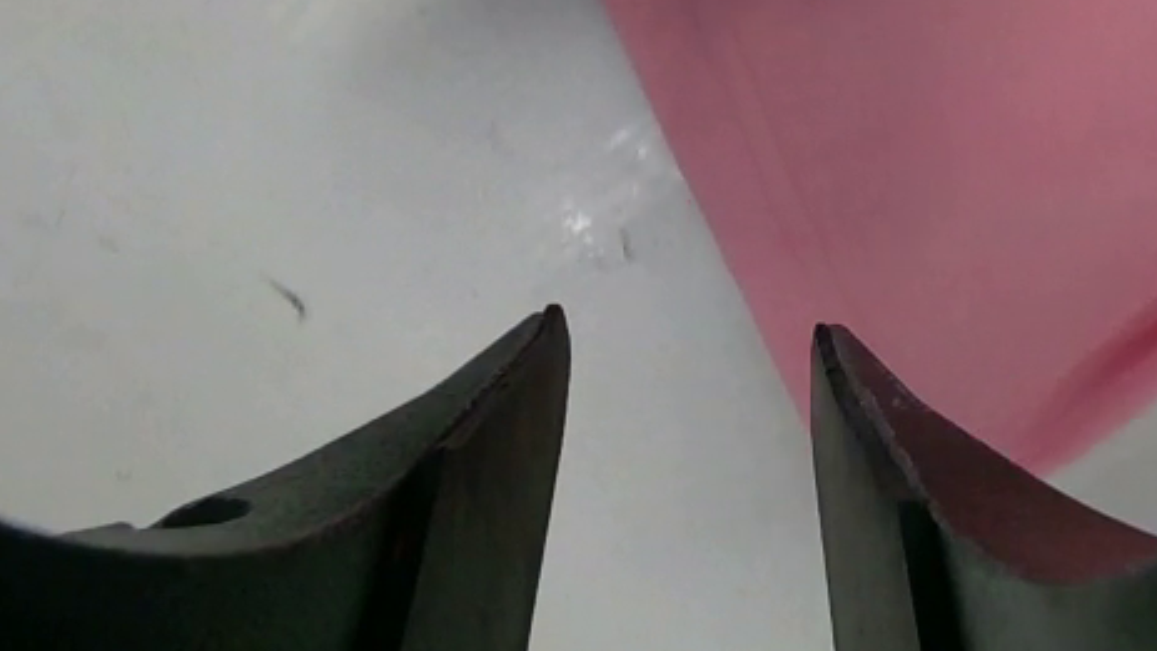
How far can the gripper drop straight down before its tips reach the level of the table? 8.0 centimetres.
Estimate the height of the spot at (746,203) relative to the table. 0.0 centimetres.
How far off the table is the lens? 20.6 centimetres.
